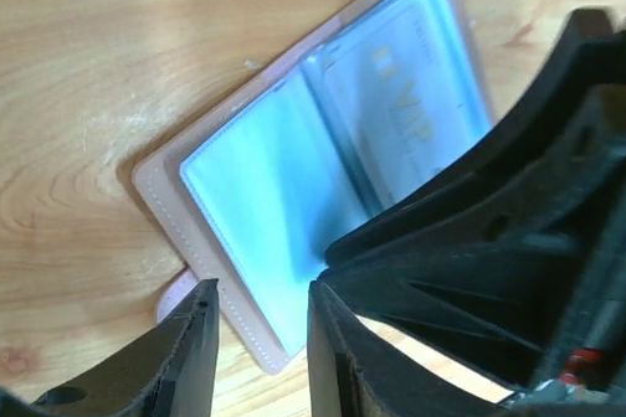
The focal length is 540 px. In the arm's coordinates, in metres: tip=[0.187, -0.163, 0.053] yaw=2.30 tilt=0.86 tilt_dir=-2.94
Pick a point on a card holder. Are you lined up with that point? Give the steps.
Card holder: pixel (339, 129)
Where the gripper would land if lowered straight down: (192, 255)
Offset right in the picture: about 0.058 m
Offset up in the picture: about 0.045 m
Picture right, in the arm's axes = (cos(yaw), sin(yaw)) = (cos(2.30), sin(2.30)) = (-0.666, 0.746)
Picture up, in the arm's axes = (-sin(yaw), cos(yaw)) = (-0.746, -0.666)
Move = offset right * picture right + offset up * picture up = 0.058 * (-0.666, 0.746) + 0.045 * (-0.746, -0.666) = (-0.072, 0.013) m
Goal = tip + move = (0.187, -0.163) + (-0.072, 0.013) = (0.115, -0.150) m
Length of the move = sqrt((-0.072)^2 + 0.013^2) = 0.073 m
Lined up (within 0.02 m)? 0.073 >= 0.02, so no
